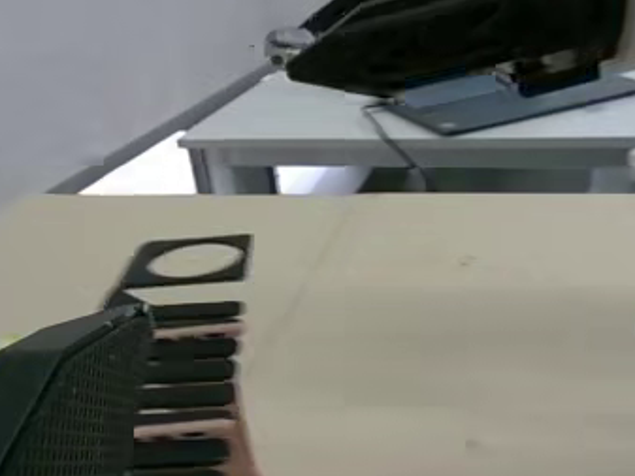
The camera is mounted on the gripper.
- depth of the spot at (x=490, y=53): 9.6 inches
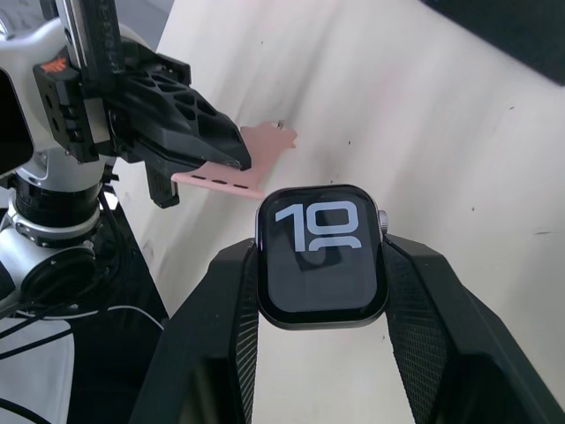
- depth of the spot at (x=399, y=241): 3.7 inches
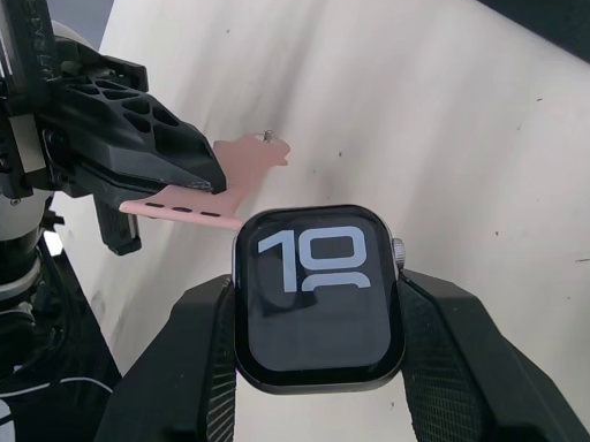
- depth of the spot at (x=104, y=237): 7.4 inches
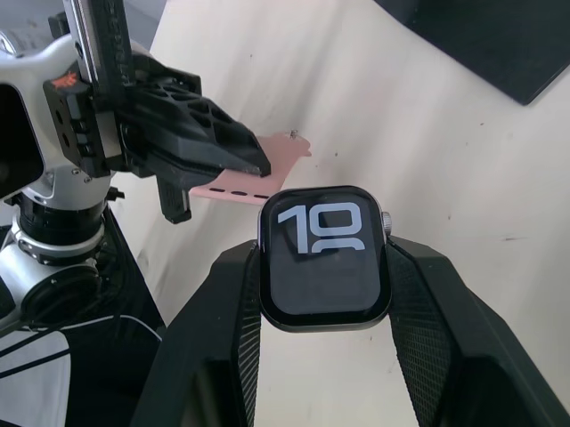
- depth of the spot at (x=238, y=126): 5.0 inches
